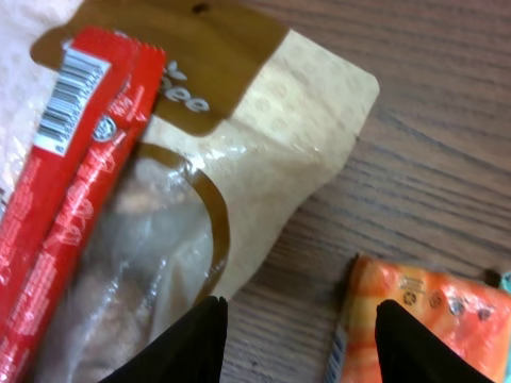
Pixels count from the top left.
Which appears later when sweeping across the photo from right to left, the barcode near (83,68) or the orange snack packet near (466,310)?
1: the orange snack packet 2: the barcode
2: the barcode
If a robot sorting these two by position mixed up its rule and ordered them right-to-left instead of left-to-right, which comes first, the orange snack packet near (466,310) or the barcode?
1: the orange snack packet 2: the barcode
1: the orange snack packet
